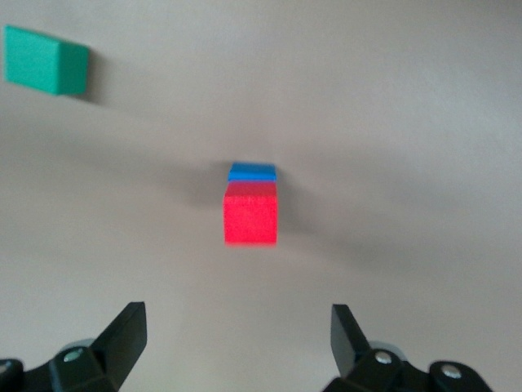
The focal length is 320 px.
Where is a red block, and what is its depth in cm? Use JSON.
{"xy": [250, 218], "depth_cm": 28.7}
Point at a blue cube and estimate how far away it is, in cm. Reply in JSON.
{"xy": [252, 171], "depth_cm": 33.5}
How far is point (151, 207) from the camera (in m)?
0.391
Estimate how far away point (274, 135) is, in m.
0.358
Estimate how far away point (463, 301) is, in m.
0.435
